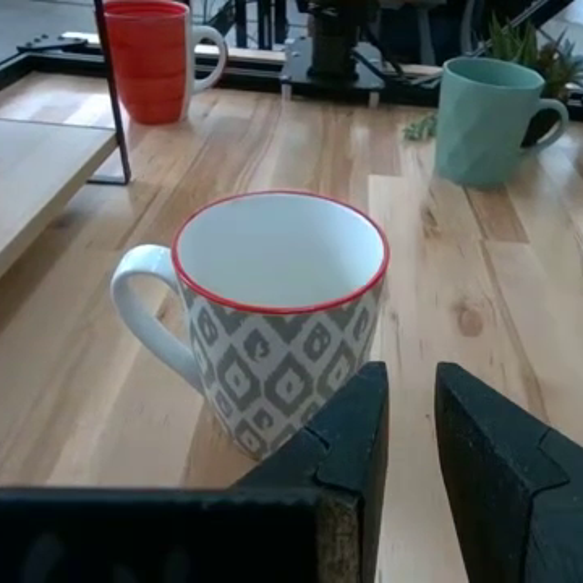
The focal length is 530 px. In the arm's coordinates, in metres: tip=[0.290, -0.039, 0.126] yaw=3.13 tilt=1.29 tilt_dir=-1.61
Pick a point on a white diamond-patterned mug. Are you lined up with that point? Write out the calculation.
White diamond-patterned mug: pixel (274, 261)
Going straight down, the gripper lands: below the image
Error right in the image ≈ -0.048 m
Error up in the image ≈ 0.126 m
Image right, in the arm's axes = (cos(yaw), sin(yaw)) = (cos(3.13), sin(3.13)) = (-1.000, 0.012)
Image up, in the arm's axes = (-sin(yaw), cos(yaw)) = (-0.012, -1.000)
Move = error right × image right + error up × image up = -0.048 × (-1.000, 0.012) + 0.126 × (-0.012, -1.000) = (0.046, -0.127) m
New position = tip + move = (0.290, -0.039) + (0.046, -0.127) = (0.336, -0.166) m
Length of the move = √(0.046² + (-0.127)²) = 0.135 m
Lined up (within 0.02 m)? 0.135 ≥ 0.02, so no
